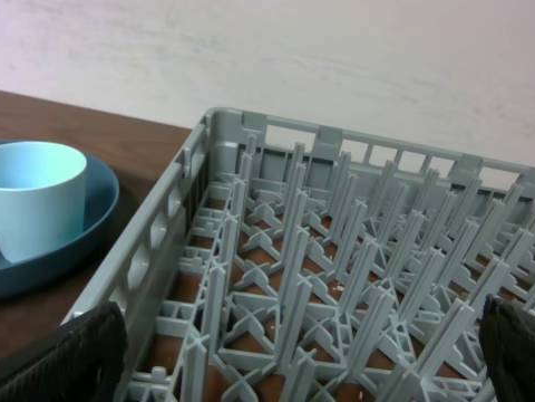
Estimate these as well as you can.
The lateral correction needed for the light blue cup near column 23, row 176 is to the left.
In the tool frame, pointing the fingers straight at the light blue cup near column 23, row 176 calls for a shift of 220 mm left and 33 mm down.
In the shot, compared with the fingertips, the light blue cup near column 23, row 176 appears higher.
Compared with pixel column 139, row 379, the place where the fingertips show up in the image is higher.
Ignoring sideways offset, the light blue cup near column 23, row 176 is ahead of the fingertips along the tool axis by 198 mm.
